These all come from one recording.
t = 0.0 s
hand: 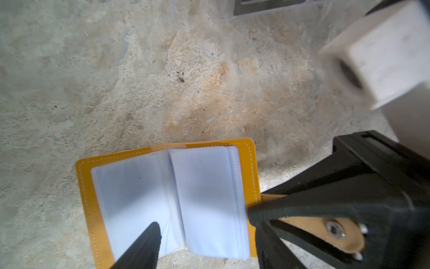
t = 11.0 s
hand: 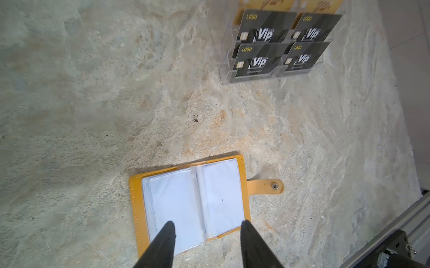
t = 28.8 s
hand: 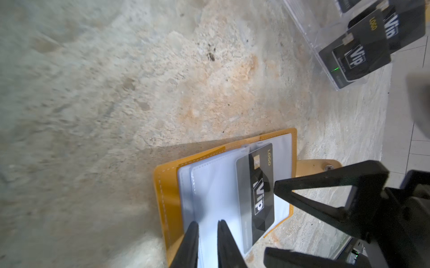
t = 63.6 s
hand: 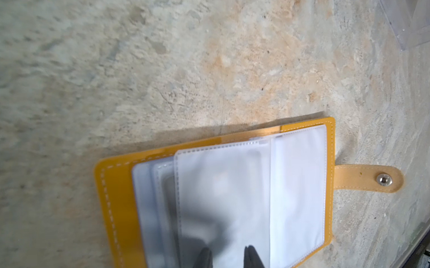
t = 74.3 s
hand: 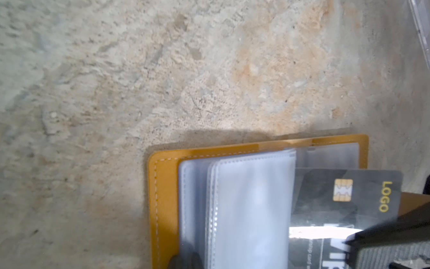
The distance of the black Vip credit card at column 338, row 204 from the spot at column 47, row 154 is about 5.4 inches.
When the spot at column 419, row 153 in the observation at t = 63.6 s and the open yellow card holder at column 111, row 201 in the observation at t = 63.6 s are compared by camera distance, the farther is the spot at column 419, row 153 in the observation at t = 63.6 s.
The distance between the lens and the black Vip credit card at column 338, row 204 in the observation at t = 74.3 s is 5.0 inches.
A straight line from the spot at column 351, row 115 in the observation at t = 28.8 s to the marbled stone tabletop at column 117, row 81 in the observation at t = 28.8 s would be 14.6 inches long.
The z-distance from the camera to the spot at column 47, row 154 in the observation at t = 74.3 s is 2.5 inches.
